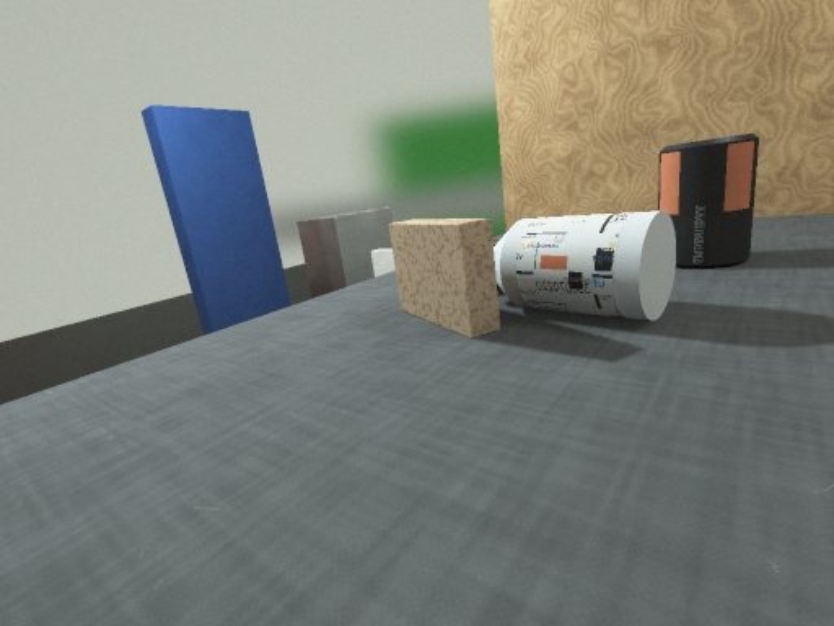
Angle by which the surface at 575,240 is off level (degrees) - 50°
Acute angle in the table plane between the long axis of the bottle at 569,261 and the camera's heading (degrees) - 42°
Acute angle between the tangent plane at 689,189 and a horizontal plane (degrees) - 90°
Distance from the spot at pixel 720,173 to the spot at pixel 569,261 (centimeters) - 19.2 cm
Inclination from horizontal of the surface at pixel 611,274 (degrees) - 87°
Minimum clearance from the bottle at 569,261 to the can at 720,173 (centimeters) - 11.0 cm
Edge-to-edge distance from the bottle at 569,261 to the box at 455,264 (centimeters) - 2.0 cm
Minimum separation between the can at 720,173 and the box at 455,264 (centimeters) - 21.3 cm
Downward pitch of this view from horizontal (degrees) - 16°
